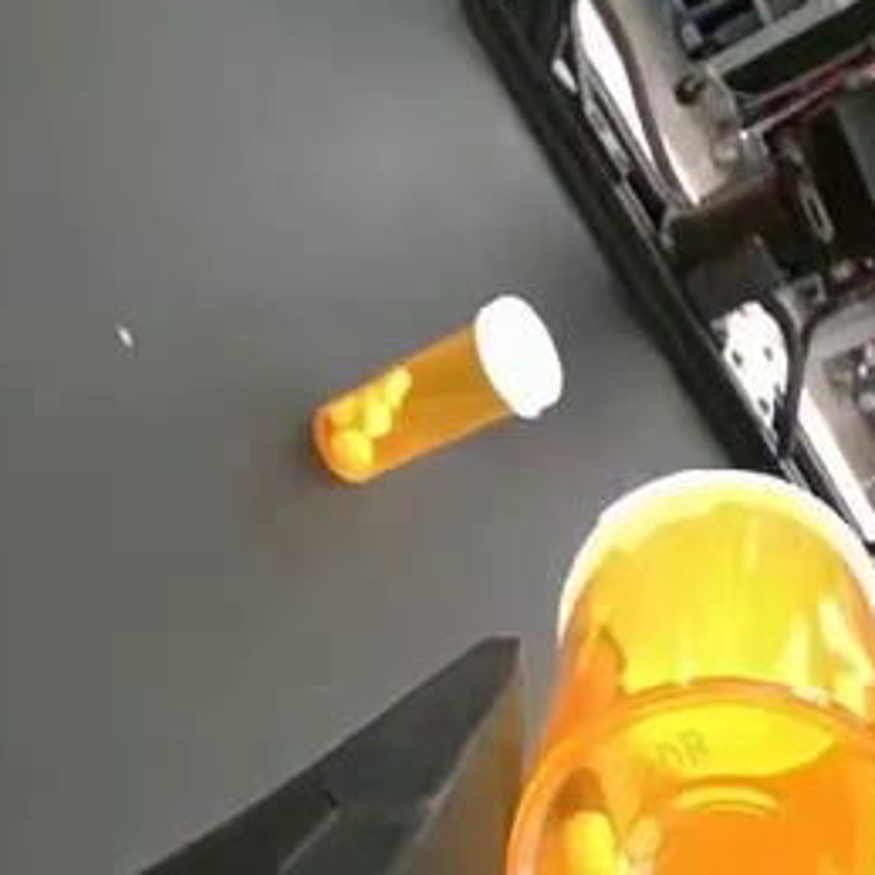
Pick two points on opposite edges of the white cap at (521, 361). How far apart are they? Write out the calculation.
Actual size ≈ 2.9 cm
Edge pixels: (492, 302), (546, 410)
Apparent size = √((546 - 492)² + (410 - 302)²) = 121 px
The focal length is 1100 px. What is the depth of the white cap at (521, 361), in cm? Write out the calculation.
Depth = focal length · actual size / apparent size = 1100 · 2.9 / 121 = 26.4 cm
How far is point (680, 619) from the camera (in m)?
0.100
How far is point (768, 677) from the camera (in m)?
0.089
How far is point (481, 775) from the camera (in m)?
0.081
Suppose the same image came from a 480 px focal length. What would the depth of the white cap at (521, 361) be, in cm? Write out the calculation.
Depth = focal length · actual size / apparent size = 480 · 2.9 / 121 = 11.5 cm
